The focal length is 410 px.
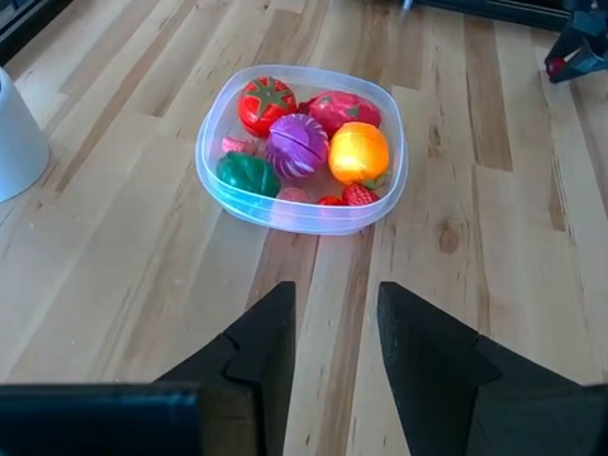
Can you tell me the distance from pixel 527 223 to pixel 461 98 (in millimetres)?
175

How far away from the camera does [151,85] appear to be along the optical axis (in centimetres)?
41.9

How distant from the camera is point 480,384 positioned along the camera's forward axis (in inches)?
2.28

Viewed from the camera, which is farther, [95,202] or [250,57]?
[250,57]

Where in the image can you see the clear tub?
(227, 94)

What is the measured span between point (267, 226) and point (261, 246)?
0.019 metres

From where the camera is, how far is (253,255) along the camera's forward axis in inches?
12.60

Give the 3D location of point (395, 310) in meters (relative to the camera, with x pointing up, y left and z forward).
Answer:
(-0.018, -0.020, 0.088)

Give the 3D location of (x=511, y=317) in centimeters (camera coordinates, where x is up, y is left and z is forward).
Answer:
(-6.8, -15.7, 30.8)

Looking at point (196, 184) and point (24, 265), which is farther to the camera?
point (196, 184)

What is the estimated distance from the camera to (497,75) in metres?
0.494

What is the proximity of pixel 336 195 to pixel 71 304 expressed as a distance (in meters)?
0.217

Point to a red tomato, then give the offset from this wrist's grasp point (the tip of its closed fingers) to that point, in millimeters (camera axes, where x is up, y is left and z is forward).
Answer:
(266, 103), offset (127, 43, 244)

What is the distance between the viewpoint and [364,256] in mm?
329

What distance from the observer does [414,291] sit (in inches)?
12.41

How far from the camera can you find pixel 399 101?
44.6 centimetres

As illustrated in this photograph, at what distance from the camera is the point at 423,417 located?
3.00 inches

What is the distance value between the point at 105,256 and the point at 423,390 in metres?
0.288

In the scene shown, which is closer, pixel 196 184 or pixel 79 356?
pixel 79 356
